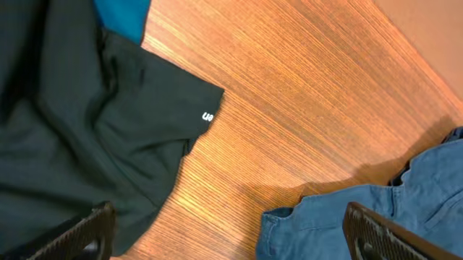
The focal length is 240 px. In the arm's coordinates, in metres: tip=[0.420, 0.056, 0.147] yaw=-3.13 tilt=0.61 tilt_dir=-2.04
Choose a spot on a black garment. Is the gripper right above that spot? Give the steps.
Black garment: pixel (105, 108)
Where the gripper would land: (184, 172)
Error right in the picture ≈ -0.074 m
Error up in the picture ≈ 0.062 m
Picture right, in the arm's axes = (cos(yaw), sin(yaw)) = (cos(-3.13), sin(-3.13)) = (-1.000, -0.012)
Picture up, in the arm's axes = (-sin(yaw), cos(yaw)) = (0.012, -1.000)
Move = error right × picture right + error up × picture up = -0.074 × (-1.000, -0.012) + 0.062 × (0.012, -1.000) = (0.075, -0.061) m
New position = tip + move = (0.420, 0.056) + (0.075, -0.061) = (0.495, -0.005) m
Length of the move = √(0.075² + (-0.061)²) = 0.097 m
Lined up (within 0.02 m)? 0.097 ≥ 0.02, so no
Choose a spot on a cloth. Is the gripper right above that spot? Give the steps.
Cloth: pixel (420, 203)
Where the gripper would land: (184, 172)
Error right in the picture ≈ 0.343 m
Error up in the picture ≈ -0.053 m
Picture right, in the arm's axes = (cos(yaw), sin(yaw)) = (cos(-3.13), sin(-3.13)) = (-1.000, -0.012)
Picture up, in the arm's axes = (-sin(yaw), cos(yaw)) = (0.012, -1.000)
Move = error right × picture right + error up × picture up = 0.343 × (-1.000, -0.012) + (-0.053) × (0.012, -1.000) = (-0.344, 0.049) m
New position = tip + move = (0.420, 0.056) + (-0.344, 0.049) = (0.076, 0.105) m
Length of the move = √((-0.344)² + 0.049²) = 0.347 m
Lined up (within 0.02 m)? 0.347 ≥ 0.02, so no
